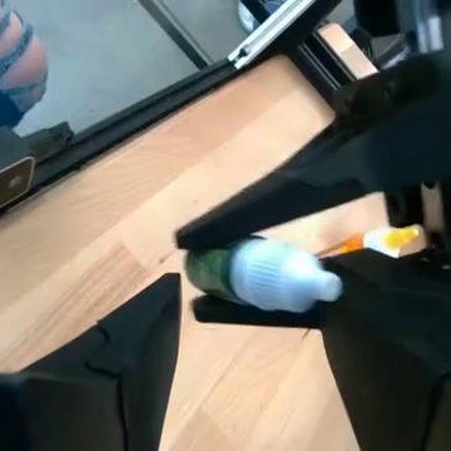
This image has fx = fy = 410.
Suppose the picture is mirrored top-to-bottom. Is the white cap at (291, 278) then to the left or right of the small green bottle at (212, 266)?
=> Right
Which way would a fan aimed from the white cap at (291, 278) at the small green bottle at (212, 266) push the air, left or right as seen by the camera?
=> Left
